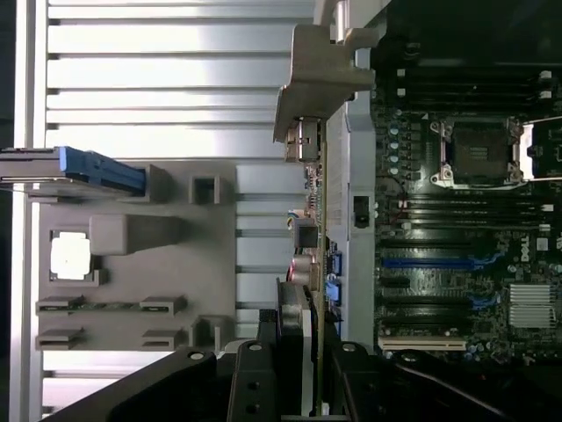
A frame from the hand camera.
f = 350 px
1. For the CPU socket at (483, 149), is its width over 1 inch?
Yep.
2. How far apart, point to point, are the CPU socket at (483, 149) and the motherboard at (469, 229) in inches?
3.3 inches.
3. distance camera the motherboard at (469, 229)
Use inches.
14.1 inches.
